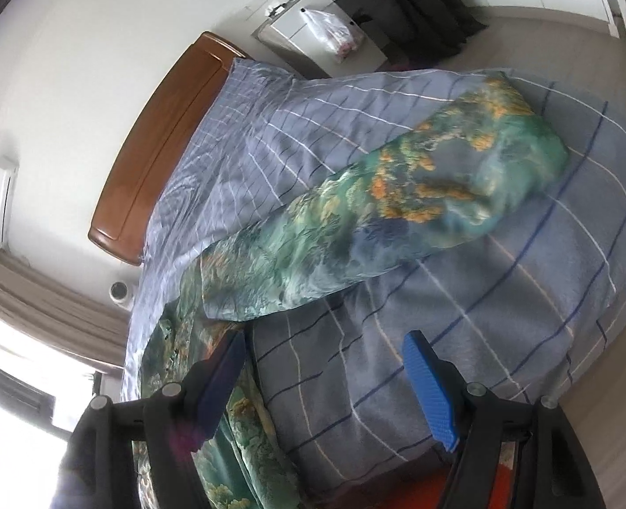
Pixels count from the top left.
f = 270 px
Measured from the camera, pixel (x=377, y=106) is 31.6 centimetres away.
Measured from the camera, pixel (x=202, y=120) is 148.7 centimetres away.
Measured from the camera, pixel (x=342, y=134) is 35.5 centimetres away.
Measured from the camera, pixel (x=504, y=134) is 12.0 centimetres away.
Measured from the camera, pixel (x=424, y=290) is 16.2 centimetres away.
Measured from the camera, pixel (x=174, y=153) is 156.8 centimetres away.
